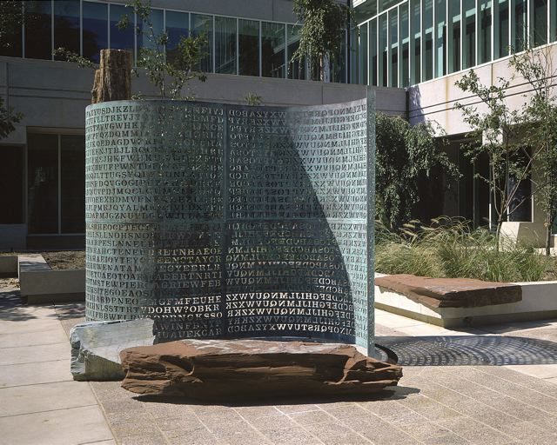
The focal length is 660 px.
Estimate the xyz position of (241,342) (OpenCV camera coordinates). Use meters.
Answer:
(-0.33, 1.07, 5.87)

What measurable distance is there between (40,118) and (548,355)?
60.5ft

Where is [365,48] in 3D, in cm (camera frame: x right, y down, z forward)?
(405, -809, 3039)

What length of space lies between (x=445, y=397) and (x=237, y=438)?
1.98 meters

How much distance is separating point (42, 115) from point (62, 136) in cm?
215

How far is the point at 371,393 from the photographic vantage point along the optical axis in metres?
5.62

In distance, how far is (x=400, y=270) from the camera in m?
11.5

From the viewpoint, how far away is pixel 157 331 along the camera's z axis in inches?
271

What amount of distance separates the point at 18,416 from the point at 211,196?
3.04 metres

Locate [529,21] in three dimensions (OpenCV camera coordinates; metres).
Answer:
(8.16, -6.55, 21.31)

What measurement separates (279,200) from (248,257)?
29.4 inches

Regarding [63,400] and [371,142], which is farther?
[371,142]

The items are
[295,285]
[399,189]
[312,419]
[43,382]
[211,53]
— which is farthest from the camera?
[211,53]

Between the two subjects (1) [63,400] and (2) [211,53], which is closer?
(1) [63,400]

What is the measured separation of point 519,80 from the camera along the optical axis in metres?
20.6

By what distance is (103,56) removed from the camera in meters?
8.72

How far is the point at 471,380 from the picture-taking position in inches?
241

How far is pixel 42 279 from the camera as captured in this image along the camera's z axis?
11055 mm

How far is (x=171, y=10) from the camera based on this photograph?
84.2 feet

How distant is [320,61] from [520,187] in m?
8.81

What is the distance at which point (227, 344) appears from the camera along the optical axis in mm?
5707

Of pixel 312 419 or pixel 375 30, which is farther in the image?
pixel 375 30

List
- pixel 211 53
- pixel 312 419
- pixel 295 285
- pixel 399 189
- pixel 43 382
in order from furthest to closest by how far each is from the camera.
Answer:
pixel 211 53 > pixel 399 189 > pixel 295 285 > pixel 43 382 > pixel 312 419
